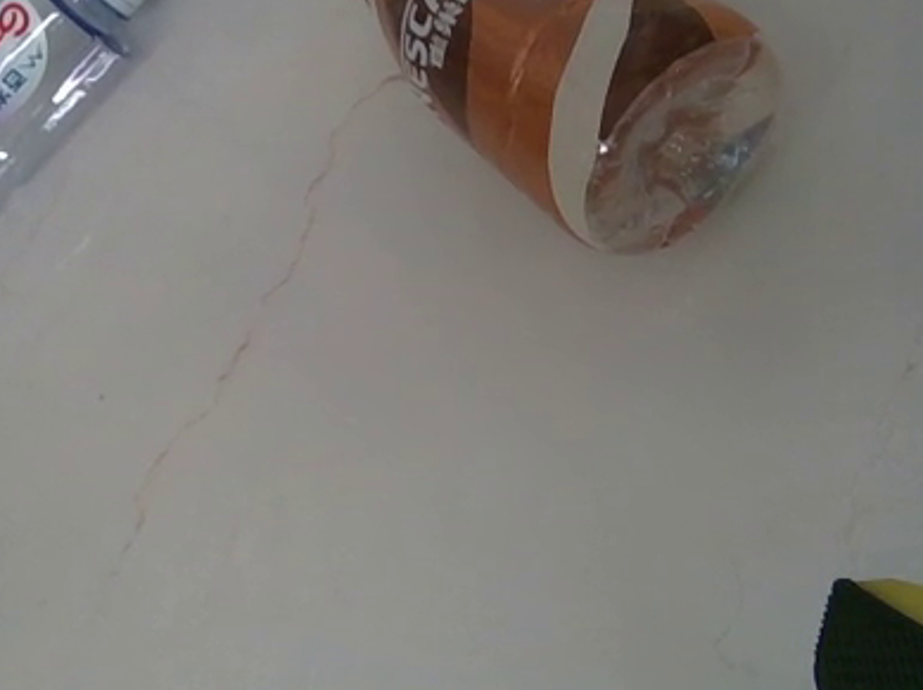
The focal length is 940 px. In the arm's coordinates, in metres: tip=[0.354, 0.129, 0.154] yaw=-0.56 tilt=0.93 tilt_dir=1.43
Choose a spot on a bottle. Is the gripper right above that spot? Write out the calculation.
Bottle: at (613, 91)
Where the gripper would land: (667, 626)
Error right in the picture ≈ 0.013 m (as if seen from straight overhead; perspective puts the point's pixel left of the landing spot)
Error up in the picture ≈ 0.100 m
Picture right, in the arm's axes = (cos(yaw), sin(yaw)) = (cos(-0.56), sin(-0.56)) = (0.847, -0.531)
Picture up, in the arm's axes = (-sin(yaw), cos(yaw)) = (0.531, 0.847)
Move = error right × picture right + error up × picture up = 0.013 × (0.847, -0.531) + 0.100 × (0.531, 0.847) = (0.064, 0.078) m
Target = tip + move = (0.354, 0.129) + (0.064, 0.078) = (0.418, 0.207) m
Length of the move = √(0.064² + 0.078²) = 0.101 m
Lined up (within 0.02 m)? 0.101 ≥ 0.02, so no
